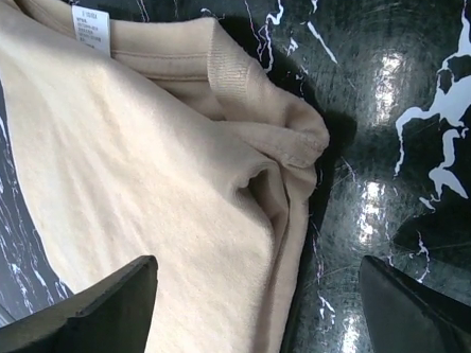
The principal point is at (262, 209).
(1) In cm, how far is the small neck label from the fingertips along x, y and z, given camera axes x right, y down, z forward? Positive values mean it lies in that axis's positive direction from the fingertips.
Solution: -8.5, -11.3, 6.0
